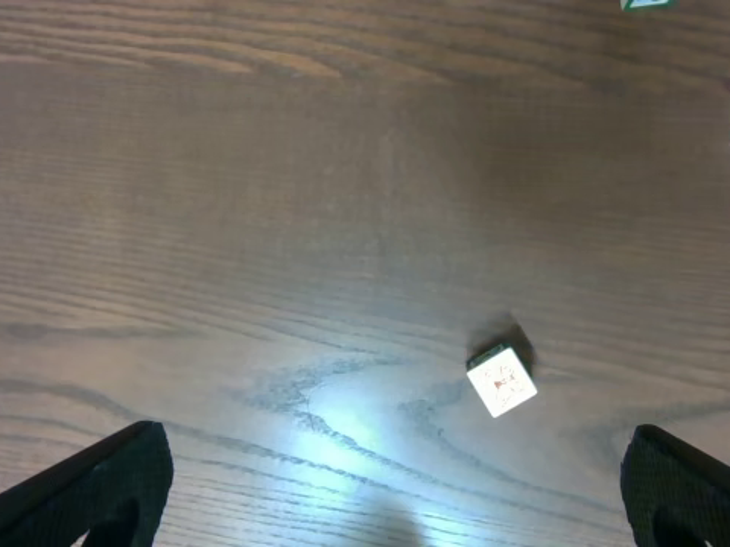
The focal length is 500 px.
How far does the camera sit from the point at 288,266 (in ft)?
1.098

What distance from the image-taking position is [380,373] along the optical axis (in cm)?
32.3

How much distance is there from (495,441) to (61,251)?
0.328 m

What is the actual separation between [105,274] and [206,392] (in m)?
0.111

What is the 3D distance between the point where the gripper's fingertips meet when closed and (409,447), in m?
0.239

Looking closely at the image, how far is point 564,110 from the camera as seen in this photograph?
0.306m

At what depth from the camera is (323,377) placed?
0.329 metres

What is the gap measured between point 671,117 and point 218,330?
12.73 inches

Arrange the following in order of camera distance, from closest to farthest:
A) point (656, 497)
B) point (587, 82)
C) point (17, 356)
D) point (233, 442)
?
point (656, 497)
point (587, 82)
point (233, 442)
point (17, 356)

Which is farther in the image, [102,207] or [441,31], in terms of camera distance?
[102,207]

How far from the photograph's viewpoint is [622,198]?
0.299 metres

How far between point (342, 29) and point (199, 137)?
0.122 metres

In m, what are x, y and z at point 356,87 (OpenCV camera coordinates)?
(-0.005, -0.124, 0.329)

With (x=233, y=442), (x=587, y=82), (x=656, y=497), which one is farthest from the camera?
(x=233, y=442)

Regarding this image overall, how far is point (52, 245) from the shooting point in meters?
0.364

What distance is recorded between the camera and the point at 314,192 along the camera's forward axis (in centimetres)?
33.3

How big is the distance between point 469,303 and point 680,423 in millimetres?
148

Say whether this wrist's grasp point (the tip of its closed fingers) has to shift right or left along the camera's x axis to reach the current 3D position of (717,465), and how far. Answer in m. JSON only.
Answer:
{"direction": "right", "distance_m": 0.050}

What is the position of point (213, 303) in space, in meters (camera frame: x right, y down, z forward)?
(-0.103, 0.020, 0.343)

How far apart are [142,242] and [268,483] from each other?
0.188 m

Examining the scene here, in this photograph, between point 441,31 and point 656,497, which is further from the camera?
point 441,31

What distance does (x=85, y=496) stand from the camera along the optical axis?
2.89 inches

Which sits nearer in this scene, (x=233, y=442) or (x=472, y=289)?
(x=472, y=289)

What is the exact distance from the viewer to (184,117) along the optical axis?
0.349m

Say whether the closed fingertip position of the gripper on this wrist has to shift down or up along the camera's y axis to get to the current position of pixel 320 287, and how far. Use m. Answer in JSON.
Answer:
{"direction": "up", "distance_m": 0.024}

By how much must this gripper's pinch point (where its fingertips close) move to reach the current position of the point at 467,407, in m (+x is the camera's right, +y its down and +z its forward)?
(0.062, 0.052, 0.218)

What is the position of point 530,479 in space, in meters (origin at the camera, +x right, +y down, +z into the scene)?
(0.104, 0.130, 0.306)
